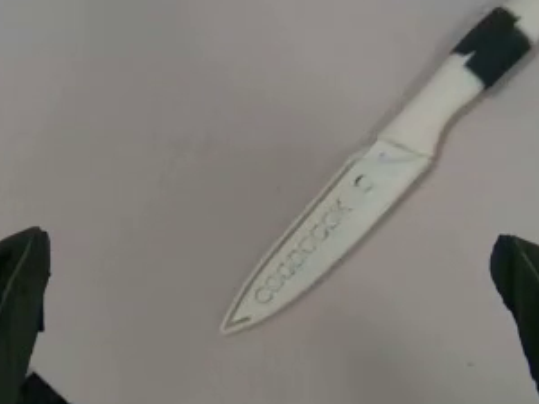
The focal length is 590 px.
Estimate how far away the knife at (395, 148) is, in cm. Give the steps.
True size: about 2.4 cm
Opposite edges: (379, 134), (423, 174)
Apparent size = sqrt((423 - 379)^2 + (174 - 134)^2) = 59 px
Distance from the camera = focal length * true size / apparent size = 590 * 2.4 / 59 = 24.0 cm
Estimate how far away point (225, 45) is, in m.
0.27
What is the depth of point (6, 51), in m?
0.29
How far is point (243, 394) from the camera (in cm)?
24.4
